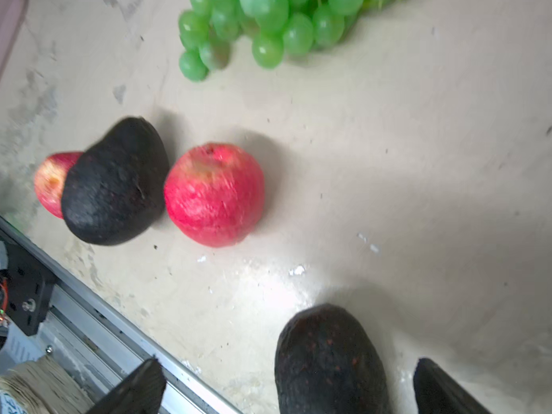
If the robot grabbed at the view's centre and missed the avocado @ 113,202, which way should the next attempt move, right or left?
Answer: left
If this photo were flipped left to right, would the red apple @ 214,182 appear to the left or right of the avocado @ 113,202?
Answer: left
